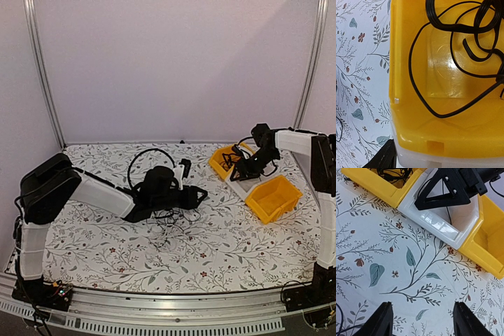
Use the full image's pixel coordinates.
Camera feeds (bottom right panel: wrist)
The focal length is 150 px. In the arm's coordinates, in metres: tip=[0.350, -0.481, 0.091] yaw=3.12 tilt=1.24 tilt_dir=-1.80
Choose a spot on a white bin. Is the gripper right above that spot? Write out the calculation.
White bin: at (437, 223)
Going straight down, the gripper lands at: (384, 321)
Error right in the image ≈ 0.051 m
Error up in the image ≈ 0.145 m
Image right, in the arm's axes = (cos(yaw), sin(yaw)) = (cos(3.12), sin(3.12)) = (-1.000, 0.022)
Image up, in the arm's axes = (-sin(yaw), cos(yaw)) = (-0.022, -1.000)
Move = error right * image right + error up * image up = 0.051 * (-1.000, 0.022) + 0.145 * (-0.022, -1.000) = (-0.054, -0.144) m
Goal = tip + move = (0.350, -0.481) + (-0.054, -0.144) = (0.296, -0.625) m
Distance to move = sqrt((-0.054)^2 + (-0.144)^2) = 0.154 m
Lined up (within 0.02 m)? 0.154 >= 0.02, so no
